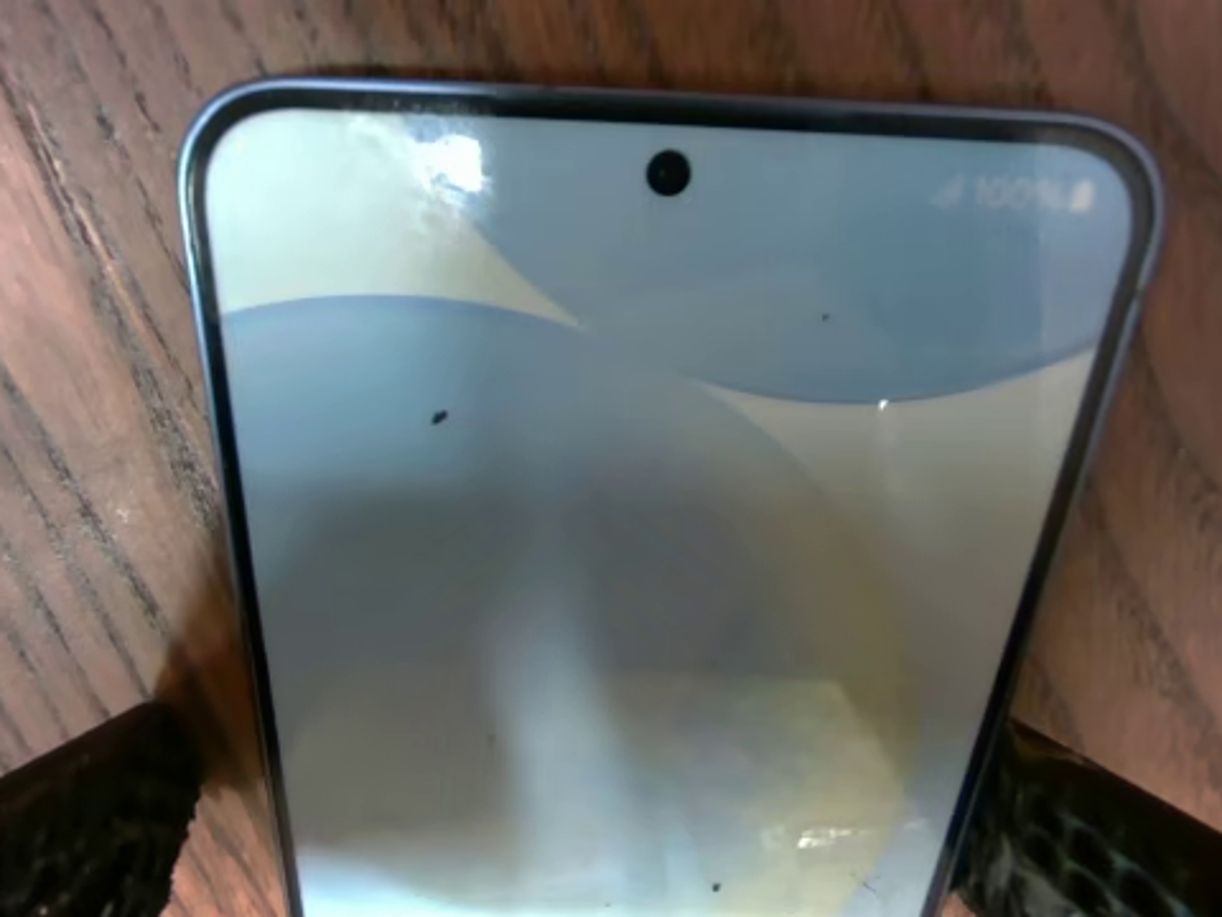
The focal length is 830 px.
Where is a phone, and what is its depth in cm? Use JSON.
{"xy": [665, 352], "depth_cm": 7.2}
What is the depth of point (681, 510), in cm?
7.8
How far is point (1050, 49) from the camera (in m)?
0.067
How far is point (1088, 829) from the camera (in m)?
0.072
